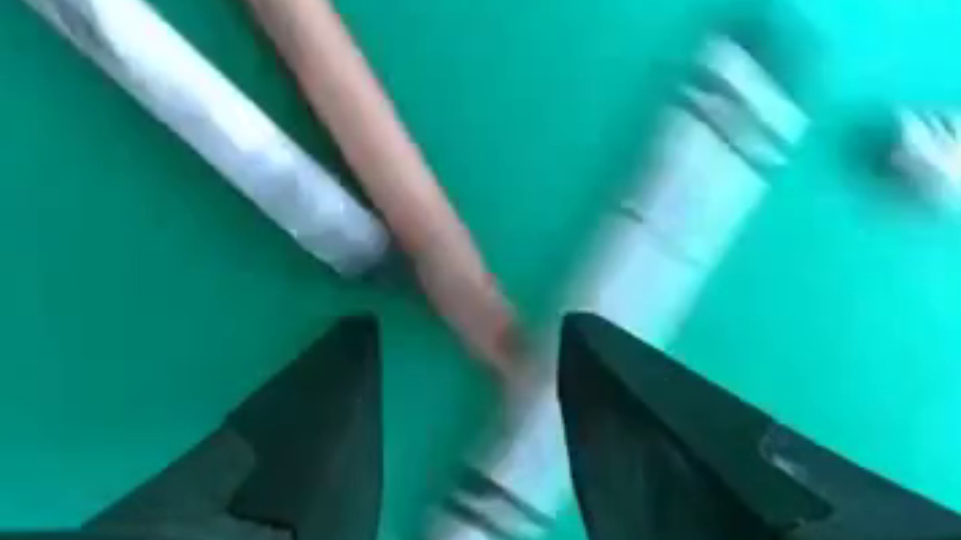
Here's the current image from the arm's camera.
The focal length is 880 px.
From the camera's view, relative to the brown crayon at pixel (303,33), the grey crayon at pixel (654,238) is on the right.
Along the image's vertical axis, the grey crayon at pixel (654,238) is displaced from the brown crayon at pixel (303,33) in this direction: down.
